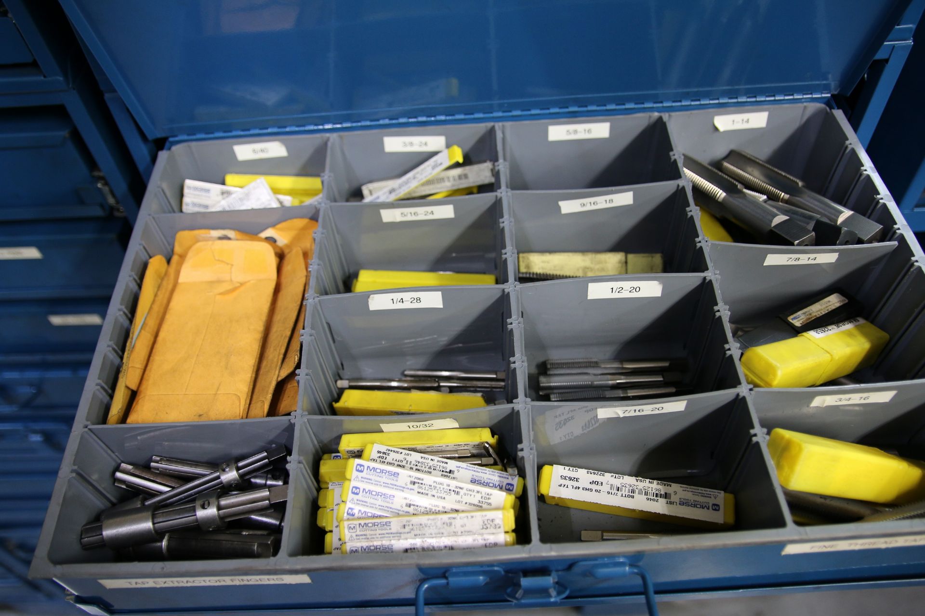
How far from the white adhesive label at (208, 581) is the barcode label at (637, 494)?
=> roughly 7.7 inches
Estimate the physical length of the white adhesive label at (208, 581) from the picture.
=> roughly 3.4 inches
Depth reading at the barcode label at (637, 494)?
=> roughly 14.7 inches
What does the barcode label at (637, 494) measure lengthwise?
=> roughly 3.2 inches
